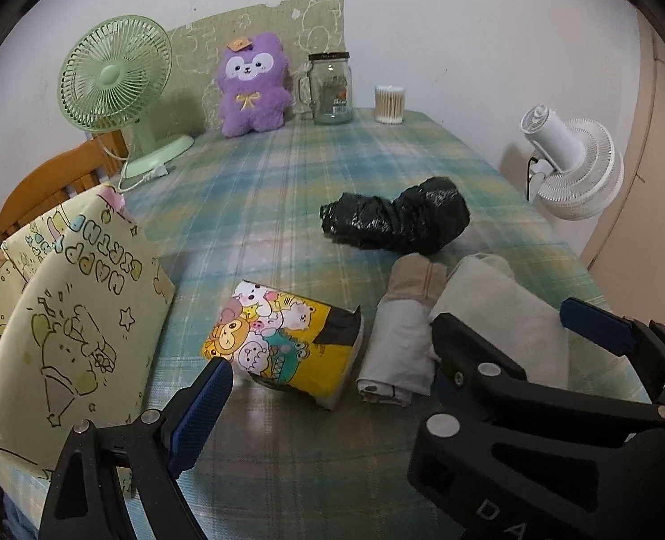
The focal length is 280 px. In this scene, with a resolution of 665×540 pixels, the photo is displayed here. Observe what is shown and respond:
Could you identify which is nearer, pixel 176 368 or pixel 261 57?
pixel 176 368

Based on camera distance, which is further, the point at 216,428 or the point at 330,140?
the point at 330,140

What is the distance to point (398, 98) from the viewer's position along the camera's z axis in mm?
413

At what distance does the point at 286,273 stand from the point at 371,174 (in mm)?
164

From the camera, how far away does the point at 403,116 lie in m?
0.490

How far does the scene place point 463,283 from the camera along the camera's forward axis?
13.4 cm

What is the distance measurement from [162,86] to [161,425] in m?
0.505

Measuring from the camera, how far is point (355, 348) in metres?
0.122

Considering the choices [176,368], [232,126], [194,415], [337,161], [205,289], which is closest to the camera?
[194,415]

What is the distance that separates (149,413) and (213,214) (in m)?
0.220

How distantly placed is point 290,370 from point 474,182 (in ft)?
0.927

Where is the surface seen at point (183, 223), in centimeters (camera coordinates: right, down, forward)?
(-15.1, -4.9, 24.8)

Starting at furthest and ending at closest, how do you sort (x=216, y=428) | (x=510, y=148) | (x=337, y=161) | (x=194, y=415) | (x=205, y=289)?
(x=510, y=148)
(x=337, y=161)
(x=205, y=289)
(x=216, y=428)
(x=194, y=415)

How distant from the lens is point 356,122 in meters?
0.455

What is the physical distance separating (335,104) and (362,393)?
45.9 cm

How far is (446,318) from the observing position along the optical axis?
100 mm

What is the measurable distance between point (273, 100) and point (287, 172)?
23.2 centimetres

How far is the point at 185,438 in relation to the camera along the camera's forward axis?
0.062 metres

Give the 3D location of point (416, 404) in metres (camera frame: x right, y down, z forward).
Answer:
(0.042, 0.065, 0.119)

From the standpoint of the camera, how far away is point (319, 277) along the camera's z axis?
0.600ft

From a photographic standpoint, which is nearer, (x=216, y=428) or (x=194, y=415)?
(x=194, y=415)

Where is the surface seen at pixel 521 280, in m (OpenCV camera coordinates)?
(0.139, 0.006, 0.169)

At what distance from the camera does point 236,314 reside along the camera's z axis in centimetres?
13.3
